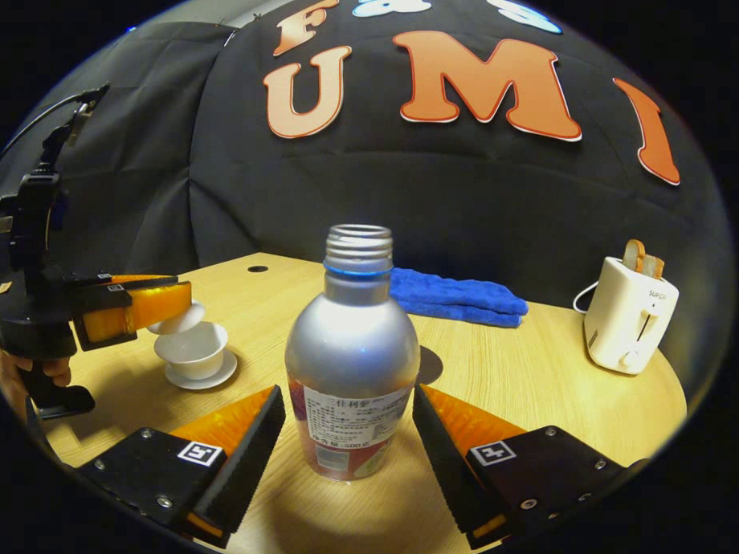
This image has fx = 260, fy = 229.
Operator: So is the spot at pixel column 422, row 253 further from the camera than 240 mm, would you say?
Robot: Yes
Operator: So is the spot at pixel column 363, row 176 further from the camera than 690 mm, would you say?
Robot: No
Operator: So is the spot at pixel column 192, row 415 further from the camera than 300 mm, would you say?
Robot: No
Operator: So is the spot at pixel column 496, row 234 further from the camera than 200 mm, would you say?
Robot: Yes
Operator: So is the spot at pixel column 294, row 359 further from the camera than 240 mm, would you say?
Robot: No
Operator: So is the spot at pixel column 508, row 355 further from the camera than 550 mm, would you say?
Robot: No
